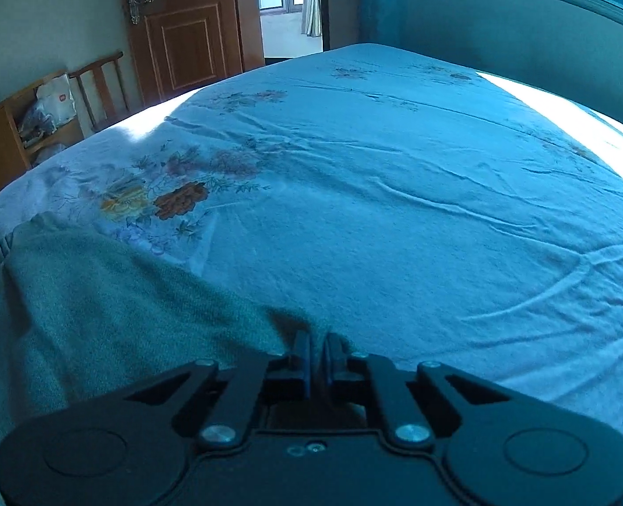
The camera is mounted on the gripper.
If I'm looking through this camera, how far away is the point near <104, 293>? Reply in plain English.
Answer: Measured from the camera, the point near <104, 293> is 18.1 centimetres away.
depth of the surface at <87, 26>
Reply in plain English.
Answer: Measured from the camera, the surface at <87, 26> is 119.3 centimetres away.
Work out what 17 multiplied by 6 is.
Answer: It is 102.
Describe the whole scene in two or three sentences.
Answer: A gripper reaches over a bed covered with a light blue, floral-patterned sheet, with a dark green cloth lying near its jaws. A brown paneled door and some wooden furniture holding plastic bags are in the background. Bright patches of sunlight fall on parts of the bed.
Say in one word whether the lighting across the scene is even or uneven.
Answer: Uneven
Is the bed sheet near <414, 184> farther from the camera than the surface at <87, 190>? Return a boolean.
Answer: false
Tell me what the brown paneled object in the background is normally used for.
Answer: It is a door, used to close off or give access to a room.
